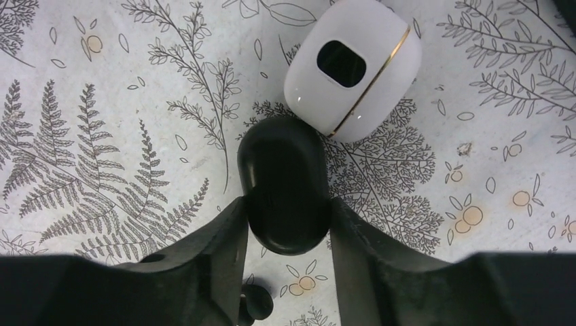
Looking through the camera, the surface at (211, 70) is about 14 cm away.
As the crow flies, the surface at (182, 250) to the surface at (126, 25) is 11 cm.
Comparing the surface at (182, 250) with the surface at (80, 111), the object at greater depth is the surface at (80, 111).
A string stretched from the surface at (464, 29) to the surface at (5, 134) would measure 23 cm.
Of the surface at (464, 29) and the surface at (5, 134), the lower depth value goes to the surface at (464, 29).
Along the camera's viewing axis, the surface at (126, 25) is 13 cm out.
